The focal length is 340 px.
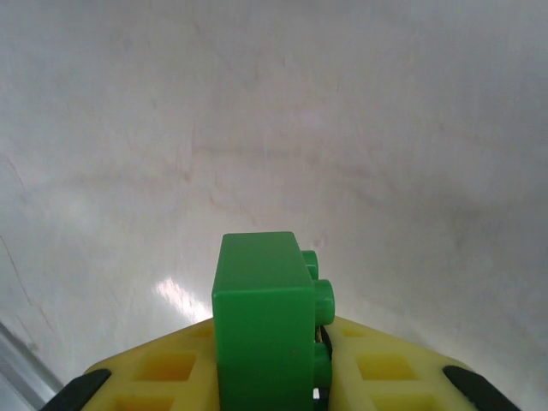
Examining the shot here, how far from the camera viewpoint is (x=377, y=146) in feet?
0.610

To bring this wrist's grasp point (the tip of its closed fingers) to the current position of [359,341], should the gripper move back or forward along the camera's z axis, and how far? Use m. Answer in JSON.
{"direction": "back", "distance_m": 0.020}

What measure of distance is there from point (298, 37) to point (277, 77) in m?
0.028

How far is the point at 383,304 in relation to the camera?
177mm

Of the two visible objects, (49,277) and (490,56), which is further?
(49,277)

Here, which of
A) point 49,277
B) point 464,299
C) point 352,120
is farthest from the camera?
point 49,277

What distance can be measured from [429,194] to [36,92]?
0.268 m

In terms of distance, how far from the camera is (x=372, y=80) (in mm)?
191

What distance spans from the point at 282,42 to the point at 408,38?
73 millimetres

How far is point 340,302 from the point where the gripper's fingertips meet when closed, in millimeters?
97

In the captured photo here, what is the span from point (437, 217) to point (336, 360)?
5.31 inches

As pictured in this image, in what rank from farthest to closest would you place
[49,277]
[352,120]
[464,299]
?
1. [49,277]
2. [352,120]
3. [464,299]

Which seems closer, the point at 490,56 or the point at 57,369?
the point at 490,56

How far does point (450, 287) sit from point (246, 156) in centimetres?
13.2

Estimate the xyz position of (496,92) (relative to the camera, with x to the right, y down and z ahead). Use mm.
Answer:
(120, -61, 177)

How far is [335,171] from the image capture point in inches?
7.44

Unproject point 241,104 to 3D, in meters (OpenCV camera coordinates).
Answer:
(-0.018, -0.063, 0.205)

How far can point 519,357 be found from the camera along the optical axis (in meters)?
0.162

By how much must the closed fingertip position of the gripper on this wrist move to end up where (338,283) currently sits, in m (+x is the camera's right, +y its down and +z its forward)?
(0.036, 0.007, 0.089)

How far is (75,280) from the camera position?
0.214 m

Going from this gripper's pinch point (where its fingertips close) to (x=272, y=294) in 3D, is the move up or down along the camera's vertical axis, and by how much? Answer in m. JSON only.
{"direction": "up", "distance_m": 0.018}

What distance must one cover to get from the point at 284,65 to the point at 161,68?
8.2cm

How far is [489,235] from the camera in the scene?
0.558 feet

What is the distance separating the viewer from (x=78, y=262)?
0.215 meters

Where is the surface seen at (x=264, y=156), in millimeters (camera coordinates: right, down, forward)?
(-3, -30, 198)

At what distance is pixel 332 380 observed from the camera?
2.66 inches
